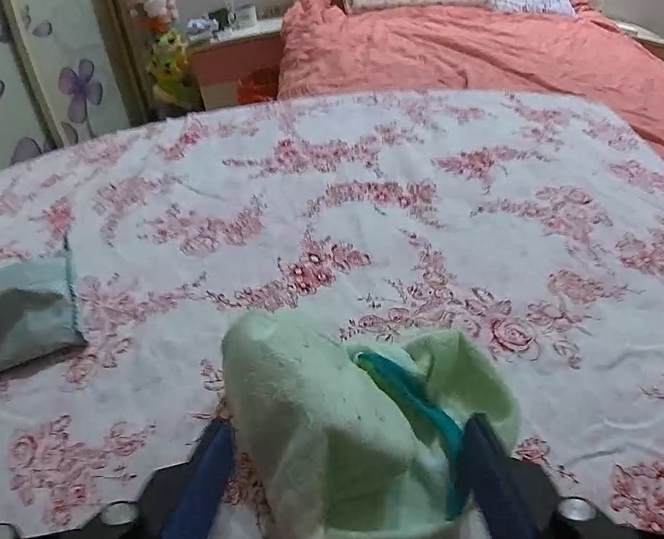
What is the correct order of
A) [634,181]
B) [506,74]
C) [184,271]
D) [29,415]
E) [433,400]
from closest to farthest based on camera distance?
[433,400], [29,415], [184,271], [634,181], [506,74]

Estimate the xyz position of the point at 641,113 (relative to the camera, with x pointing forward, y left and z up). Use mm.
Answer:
(891, -782, 428)

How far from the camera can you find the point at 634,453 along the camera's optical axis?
113mm

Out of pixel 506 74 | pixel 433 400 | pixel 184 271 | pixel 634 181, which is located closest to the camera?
pixel 433 400

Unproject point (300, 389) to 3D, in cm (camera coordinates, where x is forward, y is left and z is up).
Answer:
(11.1, 0.8, -3.1)

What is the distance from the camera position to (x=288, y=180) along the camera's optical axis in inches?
9.50

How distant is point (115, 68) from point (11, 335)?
7.121 ft

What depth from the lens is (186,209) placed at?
0.234 metres

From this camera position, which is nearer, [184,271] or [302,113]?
[184,271]

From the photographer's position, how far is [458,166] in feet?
0.781

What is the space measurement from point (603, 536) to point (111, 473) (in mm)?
146

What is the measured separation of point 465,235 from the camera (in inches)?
7.72

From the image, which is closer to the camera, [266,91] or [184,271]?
[184,271]

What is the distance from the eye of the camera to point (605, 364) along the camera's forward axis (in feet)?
0.458

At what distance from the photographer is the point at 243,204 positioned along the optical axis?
231 millimetres

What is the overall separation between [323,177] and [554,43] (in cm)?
152.2

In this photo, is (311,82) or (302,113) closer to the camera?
(302,113)

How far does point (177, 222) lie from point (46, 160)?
223mm

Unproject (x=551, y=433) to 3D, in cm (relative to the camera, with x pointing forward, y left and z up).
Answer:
(12.4, -7.1, -5.2)

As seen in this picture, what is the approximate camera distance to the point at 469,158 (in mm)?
244

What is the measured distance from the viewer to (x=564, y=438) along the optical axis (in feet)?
0.401

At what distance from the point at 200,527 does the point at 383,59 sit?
1.266 meters

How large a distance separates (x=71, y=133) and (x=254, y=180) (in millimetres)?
1638
